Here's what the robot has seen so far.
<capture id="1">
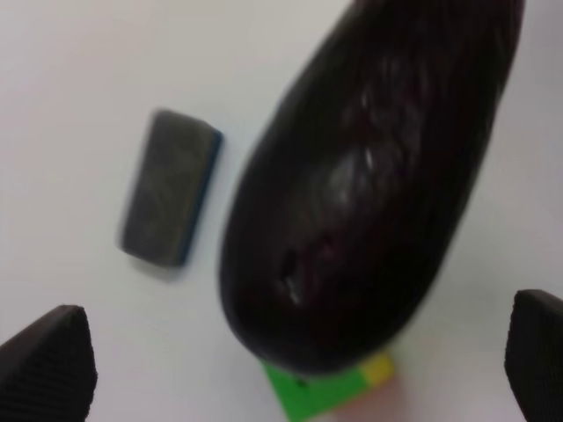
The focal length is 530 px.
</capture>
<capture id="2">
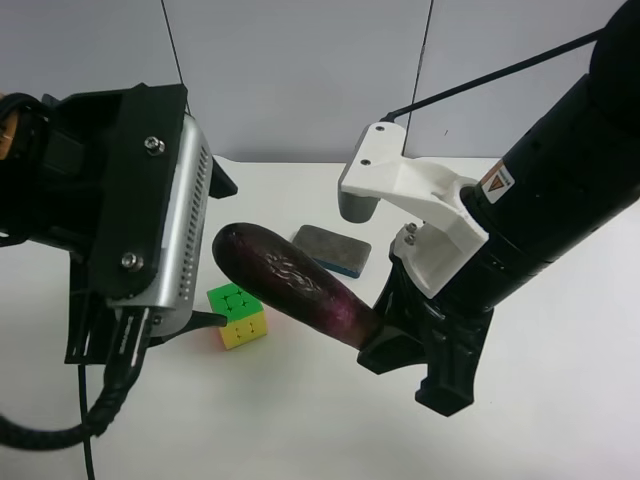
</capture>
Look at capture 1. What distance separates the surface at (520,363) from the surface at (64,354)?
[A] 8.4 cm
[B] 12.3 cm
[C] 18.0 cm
[A] 8.4 cm
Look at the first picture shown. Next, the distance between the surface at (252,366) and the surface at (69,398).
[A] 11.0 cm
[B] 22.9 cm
[B] 22.9 cm
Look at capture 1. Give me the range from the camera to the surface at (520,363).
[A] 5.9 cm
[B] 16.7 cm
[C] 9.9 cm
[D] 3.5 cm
[C] 9.9 cm
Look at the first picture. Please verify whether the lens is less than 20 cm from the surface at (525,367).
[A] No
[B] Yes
[B] Yes
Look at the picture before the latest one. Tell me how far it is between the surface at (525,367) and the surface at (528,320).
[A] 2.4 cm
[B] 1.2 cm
[B] 1.2 cm
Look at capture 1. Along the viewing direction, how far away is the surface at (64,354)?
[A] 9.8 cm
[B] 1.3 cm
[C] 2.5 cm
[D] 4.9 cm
[A] 9.8 cm
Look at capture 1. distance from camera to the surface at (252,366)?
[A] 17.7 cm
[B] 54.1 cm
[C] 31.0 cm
[C] 31.0 cm
